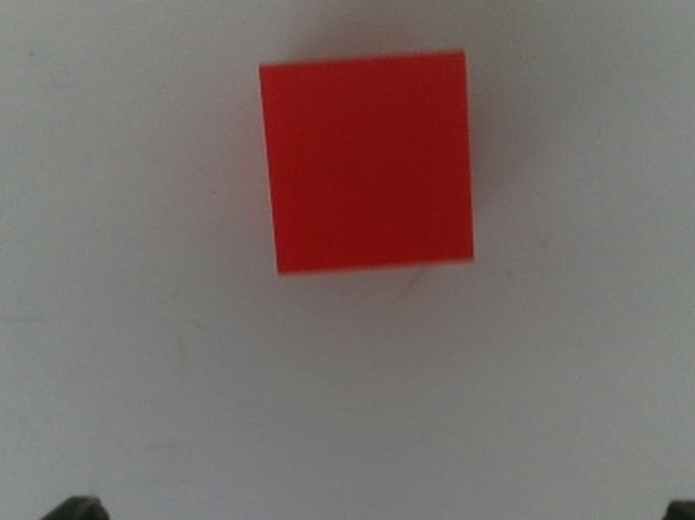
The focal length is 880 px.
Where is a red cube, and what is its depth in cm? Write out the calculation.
Position in the image: (366, 115)
Opposite edges: (362, 60), (376, 266)
Size in the image = √((376 − 362)² + (266 − 60)²) = 206 px
Actual size ≈ 4.8 cm
Distance = focal length × actual size ÷ size in the image = 880 × 4.8 ÷ 206 = 20.5 cm
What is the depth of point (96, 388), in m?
0.266
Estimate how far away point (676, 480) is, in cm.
27.5
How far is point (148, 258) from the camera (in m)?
0.260
